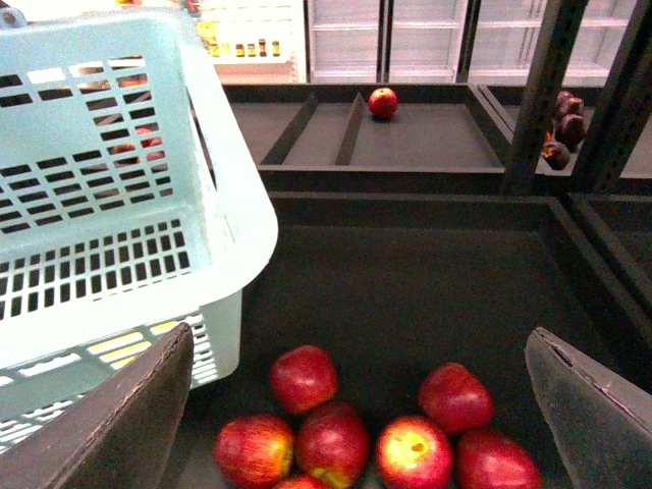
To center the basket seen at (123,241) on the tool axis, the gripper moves 21 cm to the left and 13 cm down.
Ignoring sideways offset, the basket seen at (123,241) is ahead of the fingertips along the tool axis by 28 cm.
